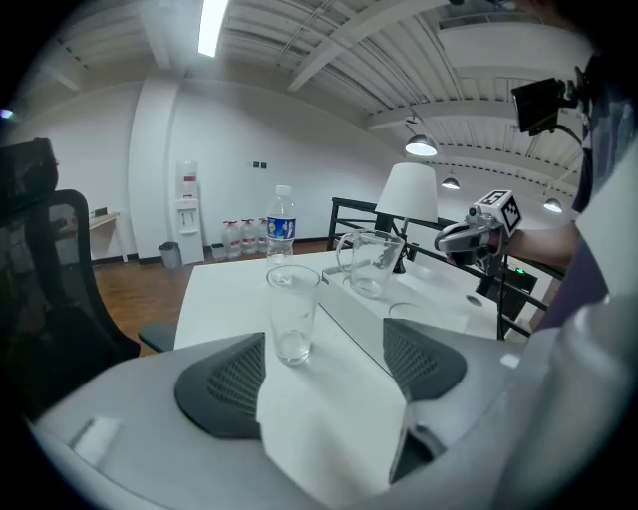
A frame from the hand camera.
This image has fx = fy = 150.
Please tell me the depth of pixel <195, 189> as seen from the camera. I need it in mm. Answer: About 1495 millimetres.
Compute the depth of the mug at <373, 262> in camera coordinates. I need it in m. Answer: About 0.211 metres.
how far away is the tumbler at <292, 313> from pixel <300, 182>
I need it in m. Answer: About 2.583 metres.
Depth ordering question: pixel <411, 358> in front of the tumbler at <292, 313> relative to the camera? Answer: Yes.
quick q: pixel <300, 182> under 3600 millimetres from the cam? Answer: Yes.
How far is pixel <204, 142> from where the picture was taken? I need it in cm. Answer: About 150.3 centimetres.
